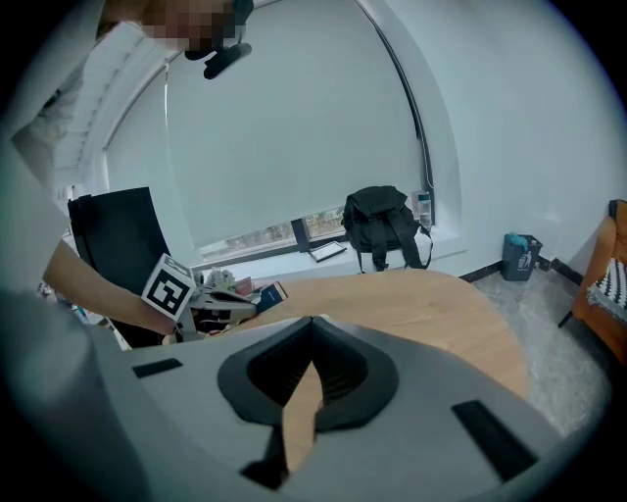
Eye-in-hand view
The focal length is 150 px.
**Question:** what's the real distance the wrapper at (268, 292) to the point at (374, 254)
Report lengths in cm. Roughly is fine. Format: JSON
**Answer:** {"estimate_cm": 54}

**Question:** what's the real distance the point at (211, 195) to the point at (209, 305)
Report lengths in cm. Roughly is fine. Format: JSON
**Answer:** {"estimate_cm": 93}

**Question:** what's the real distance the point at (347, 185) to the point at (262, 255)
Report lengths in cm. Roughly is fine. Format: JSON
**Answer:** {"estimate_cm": 76}

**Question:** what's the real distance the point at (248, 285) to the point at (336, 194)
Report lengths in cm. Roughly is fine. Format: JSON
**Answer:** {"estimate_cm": 67}

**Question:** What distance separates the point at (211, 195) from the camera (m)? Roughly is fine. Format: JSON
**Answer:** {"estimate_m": 0.84}

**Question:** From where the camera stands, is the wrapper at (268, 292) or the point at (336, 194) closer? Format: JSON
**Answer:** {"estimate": "wrapper at (268, 292)"}

